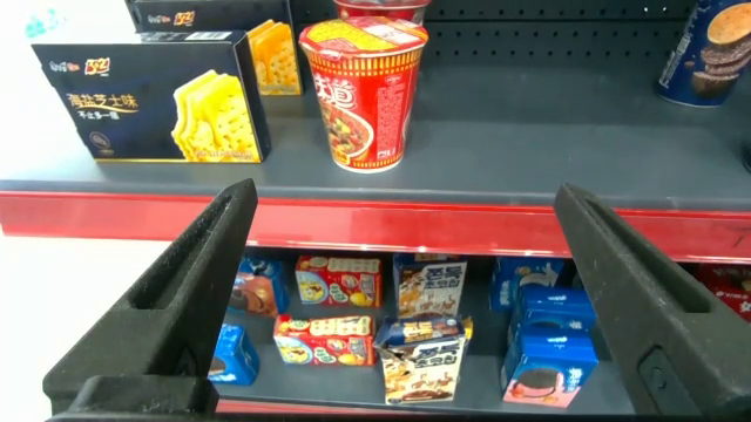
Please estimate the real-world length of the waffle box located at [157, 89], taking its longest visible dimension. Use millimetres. 159
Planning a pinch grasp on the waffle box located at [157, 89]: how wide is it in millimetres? 106
